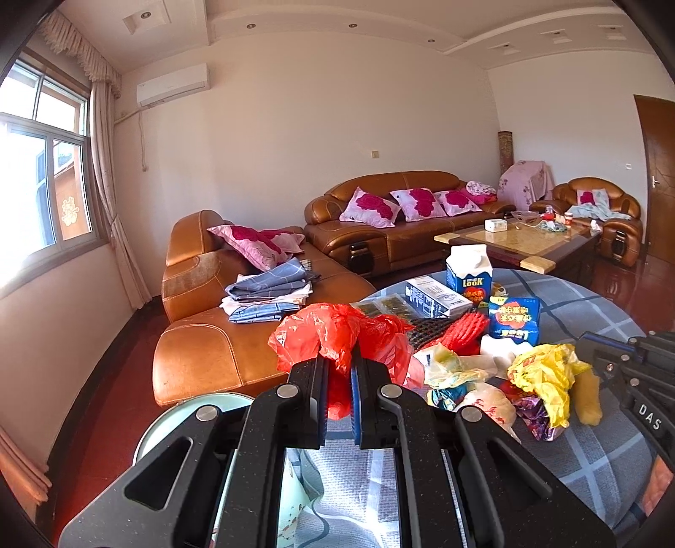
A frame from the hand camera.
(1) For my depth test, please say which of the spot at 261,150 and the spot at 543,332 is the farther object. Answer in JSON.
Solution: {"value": "spot at 261,150"}
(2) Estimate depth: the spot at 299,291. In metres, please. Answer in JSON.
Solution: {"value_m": 1.06}
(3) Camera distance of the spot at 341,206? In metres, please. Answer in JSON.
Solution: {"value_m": 2.42}
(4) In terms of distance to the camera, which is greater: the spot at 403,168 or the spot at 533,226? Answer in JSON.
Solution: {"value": "spot at 403,168"}
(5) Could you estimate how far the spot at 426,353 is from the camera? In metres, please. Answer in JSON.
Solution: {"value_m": 0.21}
